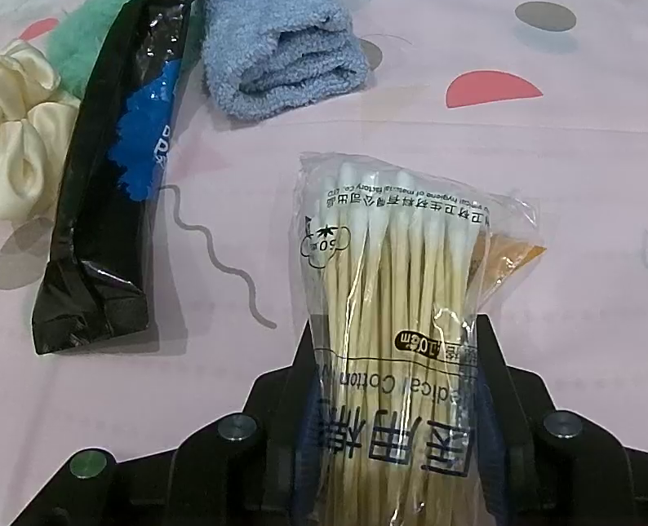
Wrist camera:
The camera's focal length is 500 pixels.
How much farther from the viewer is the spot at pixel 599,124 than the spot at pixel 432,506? 74 mm
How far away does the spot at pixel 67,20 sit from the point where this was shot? 211 mm
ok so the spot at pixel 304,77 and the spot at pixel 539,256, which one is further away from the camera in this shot the spot at pixel 304,77
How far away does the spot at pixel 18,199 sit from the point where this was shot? 146 mm
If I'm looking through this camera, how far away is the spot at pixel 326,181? 121 mm
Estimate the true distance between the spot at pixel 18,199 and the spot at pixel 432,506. 151 mm
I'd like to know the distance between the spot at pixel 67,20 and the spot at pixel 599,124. 252 mm
